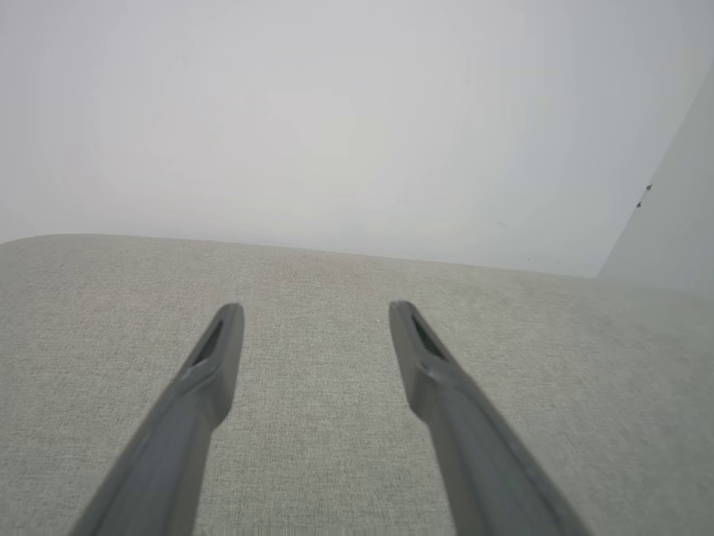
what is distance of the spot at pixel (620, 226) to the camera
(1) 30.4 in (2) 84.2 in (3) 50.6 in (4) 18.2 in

1

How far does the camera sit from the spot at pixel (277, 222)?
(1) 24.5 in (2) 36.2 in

1

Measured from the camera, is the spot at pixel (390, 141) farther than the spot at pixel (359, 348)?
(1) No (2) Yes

2

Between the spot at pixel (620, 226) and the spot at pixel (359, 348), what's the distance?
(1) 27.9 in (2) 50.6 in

1

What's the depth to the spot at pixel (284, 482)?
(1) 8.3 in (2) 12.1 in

1

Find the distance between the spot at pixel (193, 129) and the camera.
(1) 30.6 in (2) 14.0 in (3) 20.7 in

3

